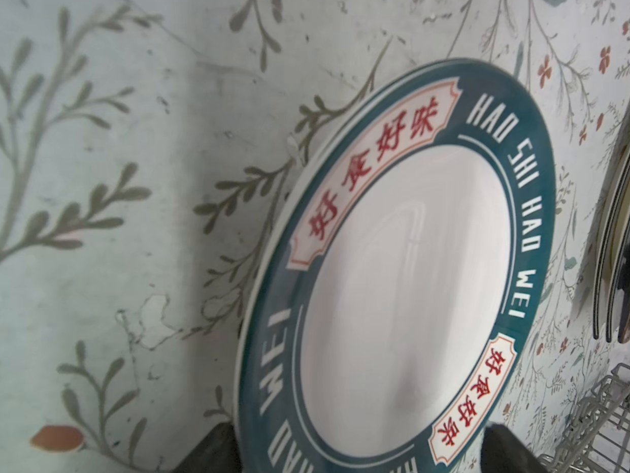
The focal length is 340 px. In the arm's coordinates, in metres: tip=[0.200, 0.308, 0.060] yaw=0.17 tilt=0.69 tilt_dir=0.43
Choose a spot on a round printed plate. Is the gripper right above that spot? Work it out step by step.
Round printed plate: pixel (397, 290)
Spot straight below the gripper: (301, 382)
Offset right in the image ≈ 0.048 m
Offset up in the image ≈ 0.019 m
Image right, in the arm's axes = (cos(yaw), sin(yaw)) = (cos(0.17), sin(0.17)) = (0.986, 0.169)
Image up, in the arm's axes = (-sin(yaw), cos(yaw)) = (-0.169, 0.986)
Move = offset right * image right + offset up * image up = 0.048 * (0.986, 0.169) + 0.019 * (-0.169, 0.986) = (0.044, 0.027) m
Goal = tip + move = (0.200, 0.308) + (0.044, 0.027) = (0.244, 0.335) m
Length of the move = sqrt(0.044^2 + 0.027^2) = 0.052 m
Lined up (within 0.02 m)? 0.052 >= 0.02, so no
